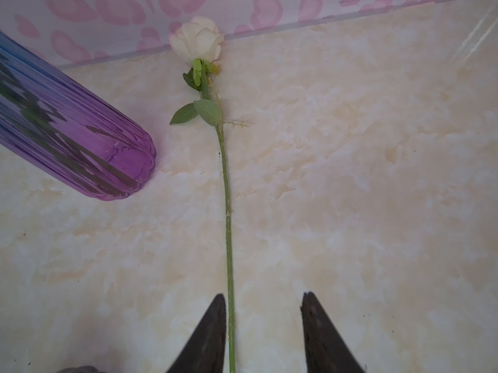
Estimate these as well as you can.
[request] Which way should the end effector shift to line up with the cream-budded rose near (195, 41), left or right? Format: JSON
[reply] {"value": "left"}
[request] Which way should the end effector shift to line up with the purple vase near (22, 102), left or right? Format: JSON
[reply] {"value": "left"}
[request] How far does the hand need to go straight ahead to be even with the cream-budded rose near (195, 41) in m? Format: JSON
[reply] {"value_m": 0.304}
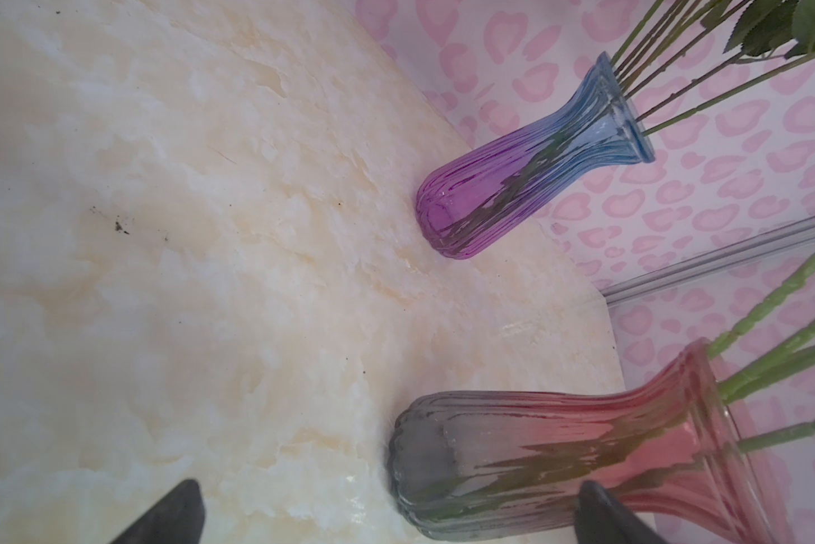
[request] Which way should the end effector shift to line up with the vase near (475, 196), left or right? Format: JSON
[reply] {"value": "right"}
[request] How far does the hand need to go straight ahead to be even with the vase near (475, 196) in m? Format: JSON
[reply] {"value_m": 0.340}
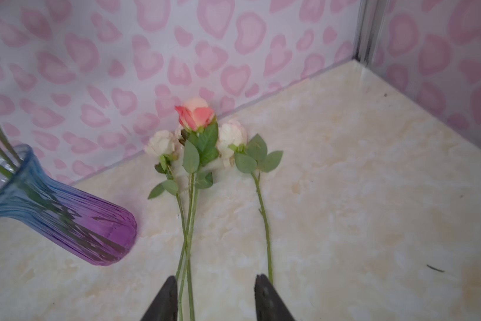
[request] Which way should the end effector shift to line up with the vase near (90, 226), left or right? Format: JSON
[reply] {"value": "left"}
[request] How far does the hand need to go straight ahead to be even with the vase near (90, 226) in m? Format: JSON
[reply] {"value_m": 0.187}
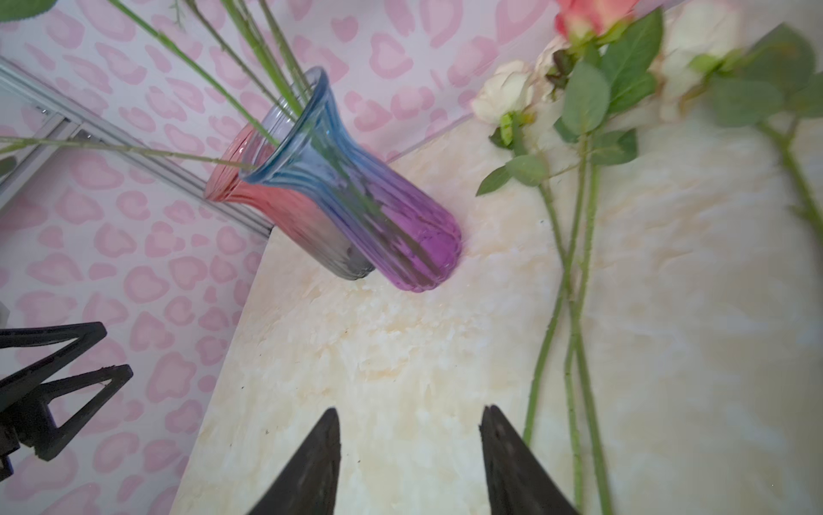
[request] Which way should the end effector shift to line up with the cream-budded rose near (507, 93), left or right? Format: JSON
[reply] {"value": "right"}
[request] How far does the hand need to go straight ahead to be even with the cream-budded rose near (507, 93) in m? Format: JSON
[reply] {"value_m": 0.324}
